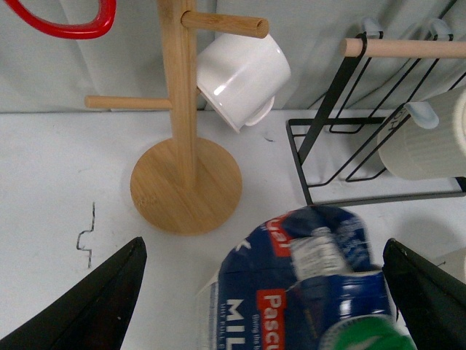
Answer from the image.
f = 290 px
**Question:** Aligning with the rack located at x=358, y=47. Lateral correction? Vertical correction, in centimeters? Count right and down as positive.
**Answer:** 8.9, -4.6

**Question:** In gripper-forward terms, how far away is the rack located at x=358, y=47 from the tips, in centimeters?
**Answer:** 16.7

